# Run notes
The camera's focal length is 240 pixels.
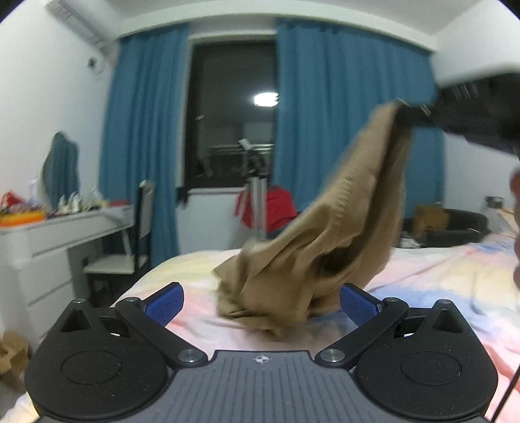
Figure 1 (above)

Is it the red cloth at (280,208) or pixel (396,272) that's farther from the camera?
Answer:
red cloth at (280,208)
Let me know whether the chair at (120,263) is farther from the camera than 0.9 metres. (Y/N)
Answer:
Y
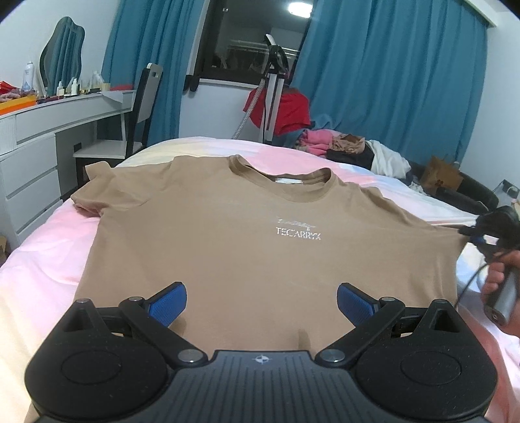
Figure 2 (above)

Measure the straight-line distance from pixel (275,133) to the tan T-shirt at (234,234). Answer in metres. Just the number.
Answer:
1.19
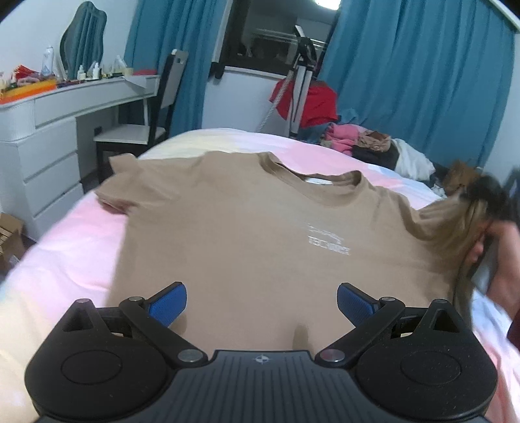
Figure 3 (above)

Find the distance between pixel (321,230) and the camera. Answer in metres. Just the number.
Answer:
0.32
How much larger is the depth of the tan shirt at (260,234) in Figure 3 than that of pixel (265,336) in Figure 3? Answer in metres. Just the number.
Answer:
0.11
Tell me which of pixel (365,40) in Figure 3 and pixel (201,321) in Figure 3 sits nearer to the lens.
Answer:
pixel (201,321) in Figure 3
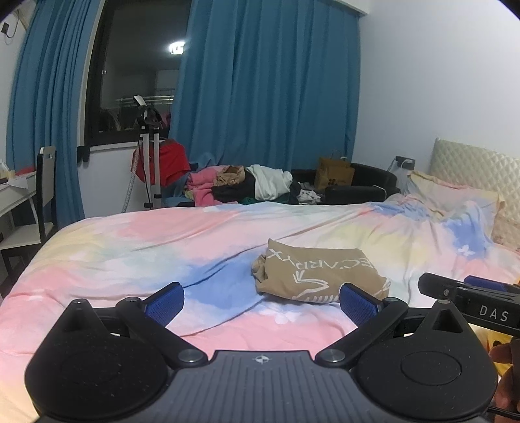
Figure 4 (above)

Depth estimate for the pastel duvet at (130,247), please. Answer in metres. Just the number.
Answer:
0.56
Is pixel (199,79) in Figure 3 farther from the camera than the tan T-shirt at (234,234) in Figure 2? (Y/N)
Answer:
Y
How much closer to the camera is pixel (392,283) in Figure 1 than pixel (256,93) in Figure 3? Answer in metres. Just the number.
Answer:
1.00
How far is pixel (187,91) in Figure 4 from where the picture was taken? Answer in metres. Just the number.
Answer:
1.47
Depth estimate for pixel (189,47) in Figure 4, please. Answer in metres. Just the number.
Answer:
1.33
